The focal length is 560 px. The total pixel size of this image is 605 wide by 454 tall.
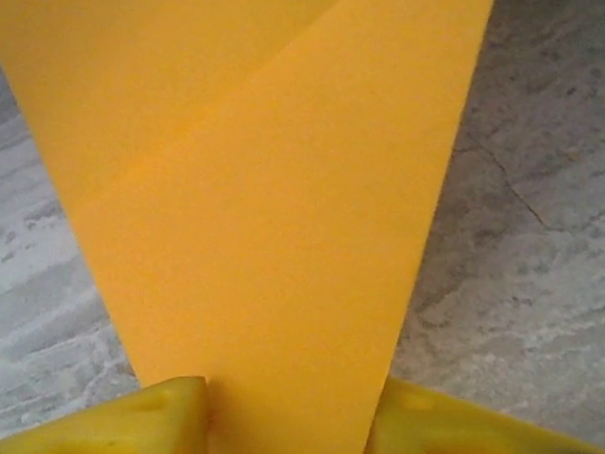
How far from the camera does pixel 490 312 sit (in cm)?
10.1

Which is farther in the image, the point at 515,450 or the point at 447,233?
the point at 447,233

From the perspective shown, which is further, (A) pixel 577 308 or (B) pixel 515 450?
(A) pixel 577 308

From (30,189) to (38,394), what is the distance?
0.042m

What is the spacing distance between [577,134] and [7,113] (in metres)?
0.110

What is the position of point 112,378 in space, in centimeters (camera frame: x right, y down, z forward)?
(-3.8, 3.0, 11.0)

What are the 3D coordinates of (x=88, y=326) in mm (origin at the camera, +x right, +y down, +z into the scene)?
(-43, 20, 110)

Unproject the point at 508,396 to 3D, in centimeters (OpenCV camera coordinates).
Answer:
(3.6, 3.0, 10.1)

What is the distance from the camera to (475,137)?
0.100 m

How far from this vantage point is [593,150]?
98 mm

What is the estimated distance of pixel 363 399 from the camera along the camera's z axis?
3.30 inches

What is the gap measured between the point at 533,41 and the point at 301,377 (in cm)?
7.0

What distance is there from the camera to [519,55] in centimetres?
9.8

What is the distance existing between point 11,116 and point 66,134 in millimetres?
22

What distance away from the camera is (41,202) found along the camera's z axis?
0.361 ft

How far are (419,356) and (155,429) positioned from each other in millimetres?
51

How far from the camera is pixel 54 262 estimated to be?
0.110m

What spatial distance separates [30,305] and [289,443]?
6.2cm

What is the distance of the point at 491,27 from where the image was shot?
0.323 feet

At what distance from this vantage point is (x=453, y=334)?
102 millimetres

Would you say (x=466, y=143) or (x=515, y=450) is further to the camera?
(x=466, y=143)
